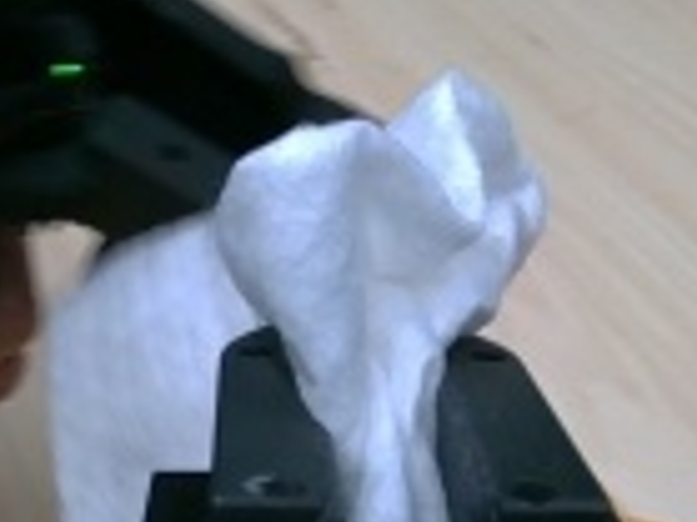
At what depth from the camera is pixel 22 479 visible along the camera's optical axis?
0.840ft

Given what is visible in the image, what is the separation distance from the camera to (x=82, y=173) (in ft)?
0.468

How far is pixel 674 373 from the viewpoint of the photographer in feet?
0.990

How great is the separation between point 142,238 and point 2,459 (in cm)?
14.0

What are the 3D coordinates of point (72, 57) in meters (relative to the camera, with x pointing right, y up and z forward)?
(-0.037, 0.027, 0.143)

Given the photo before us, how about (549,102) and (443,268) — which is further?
(549,102)

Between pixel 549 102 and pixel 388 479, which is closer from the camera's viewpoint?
pixel 388 479

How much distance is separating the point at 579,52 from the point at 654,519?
8.04 inches

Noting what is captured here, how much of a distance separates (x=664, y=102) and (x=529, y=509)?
34.6 centimetres

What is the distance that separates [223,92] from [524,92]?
0.253m

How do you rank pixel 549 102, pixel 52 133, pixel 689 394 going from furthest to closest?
pixel 549 102, pixel 689 394, pixel 52 133

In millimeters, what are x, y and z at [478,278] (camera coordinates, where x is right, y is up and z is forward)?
(12, -2, 100)

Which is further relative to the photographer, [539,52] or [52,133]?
[539,52]

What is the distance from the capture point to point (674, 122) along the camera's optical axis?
389mm

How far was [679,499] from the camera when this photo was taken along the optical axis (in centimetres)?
27.1

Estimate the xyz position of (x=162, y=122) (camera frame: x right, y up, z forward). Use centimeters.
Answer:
(-2.7, 2.0, 15.6)

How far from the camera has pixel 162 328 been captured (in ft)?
0.370

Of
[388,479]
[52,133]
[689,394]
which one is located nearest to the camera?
[388,479]

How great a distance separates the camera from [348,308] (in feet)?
0.297

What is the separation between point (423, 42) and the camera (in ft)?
1.356

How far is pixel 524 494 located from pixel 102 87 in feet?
0.327

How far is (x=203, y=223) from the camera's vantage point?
0.472 feet

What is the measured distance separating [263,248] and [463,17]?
355 mm
